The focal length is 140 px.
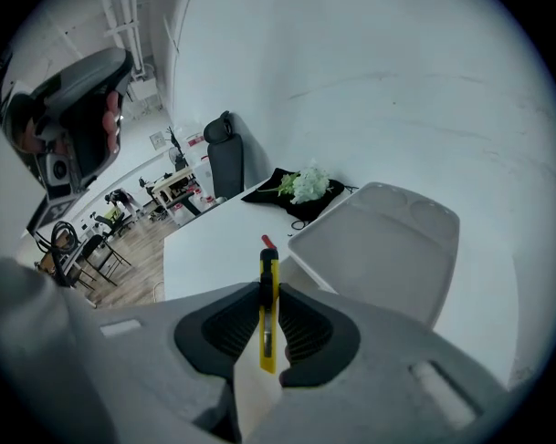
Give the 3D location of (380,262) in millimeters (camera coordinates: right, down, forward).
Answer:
(147, 59, 172)

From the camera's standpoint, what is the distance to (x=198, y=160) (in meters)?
1.275

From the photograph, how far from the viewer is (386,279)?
153 millimetres

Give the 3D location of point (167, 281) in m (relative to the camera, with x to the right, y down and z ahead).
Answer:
(-0.293, 0.164, 0.293)

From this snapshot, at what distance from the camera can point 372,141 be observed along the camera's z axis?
27.5cm

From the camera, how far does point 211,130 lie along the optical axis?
2.547 ft

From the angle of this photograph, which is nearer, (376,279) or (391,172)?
(376,279)

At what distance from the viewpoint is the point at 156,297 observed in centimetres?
117.0

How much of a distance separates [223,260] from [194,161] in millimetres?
1502

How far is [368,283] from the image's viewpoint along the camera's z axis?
0.155m

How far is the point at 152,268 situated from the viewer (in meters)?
1.521

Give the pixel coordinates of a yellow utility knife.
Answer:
(268, 304)

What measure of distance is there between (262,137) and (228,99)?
0.355m

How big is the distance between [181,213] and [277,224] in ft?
5.575

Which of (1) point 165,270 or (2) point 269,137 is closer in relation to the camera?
(1) point 165,270

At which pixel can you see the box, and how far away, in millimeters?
[383, 251], 181 millimeters

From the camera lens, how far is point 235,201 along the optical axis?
0.535 m

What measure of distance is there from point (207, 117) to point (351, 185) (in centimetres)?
127.6

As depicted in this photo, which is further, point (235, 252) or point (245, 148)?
point (245, 148)
